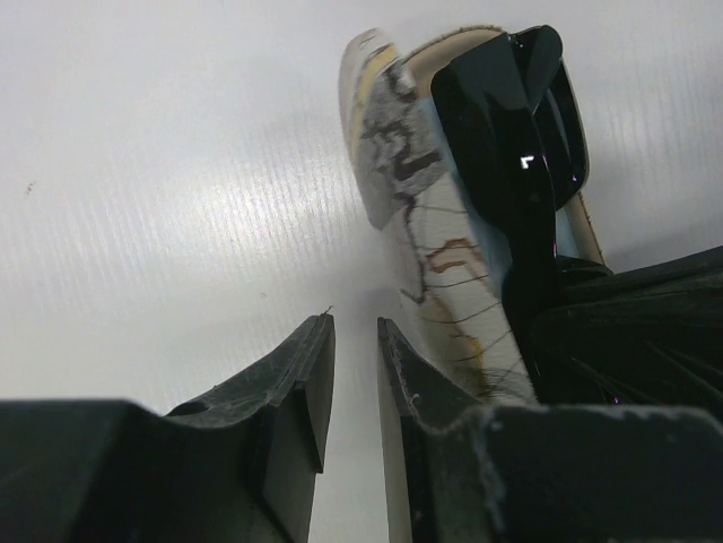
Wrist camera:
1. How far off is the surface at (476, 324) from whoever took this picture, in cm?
11.4 cm
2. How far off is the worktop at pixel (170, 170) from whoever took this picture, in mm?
186 mm
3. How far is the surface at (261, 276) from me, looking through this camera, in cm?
19.1 cm
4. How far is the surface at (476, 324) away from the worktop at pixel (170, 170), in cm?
14.5 cm
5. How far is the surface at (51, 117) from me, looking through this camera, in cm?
18.5 cm
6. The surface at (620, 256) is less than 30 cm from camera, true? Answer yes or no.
yes
